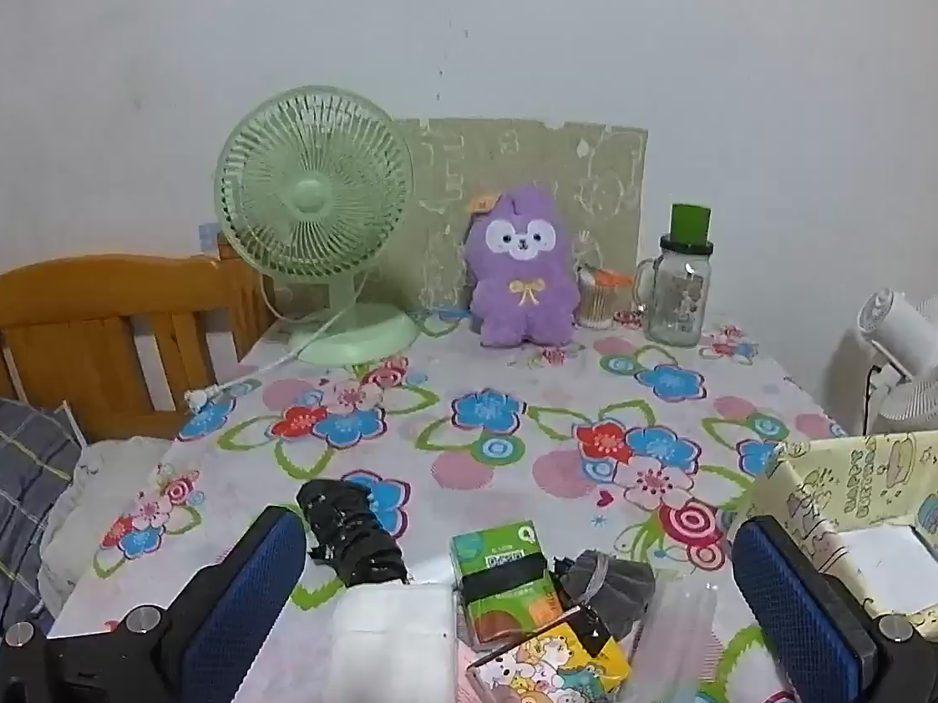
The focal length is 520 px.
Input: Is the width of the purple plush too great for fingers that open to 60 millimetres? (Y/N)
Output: Y
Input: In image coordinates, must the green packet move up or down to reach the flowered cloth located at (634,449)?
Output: up
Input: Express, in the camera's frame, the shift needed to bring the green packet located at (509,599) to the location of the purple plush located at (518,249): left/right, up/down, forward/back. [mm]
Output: right: 6 millimetres; up: 286 millimetres; forward: 372 millimetres
